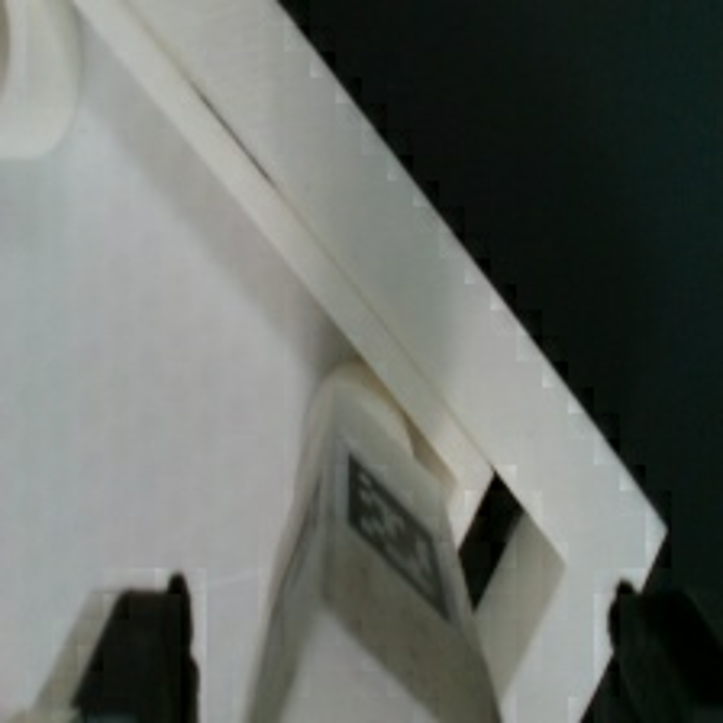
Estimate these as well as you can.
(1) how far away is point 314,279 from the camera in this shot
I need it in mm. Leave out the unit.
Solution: 126
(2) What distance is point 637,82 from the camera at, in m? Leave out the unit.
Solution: 0.148
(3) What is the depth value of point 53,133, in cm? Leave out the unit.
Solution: 14.0
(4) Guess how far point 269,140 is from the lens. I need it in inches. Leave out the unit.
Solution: 4.7
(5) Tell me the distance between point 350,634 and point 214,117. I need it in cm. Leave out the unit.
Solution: 8.3
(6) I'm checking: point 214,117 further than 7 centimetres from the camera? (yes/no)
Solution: yes
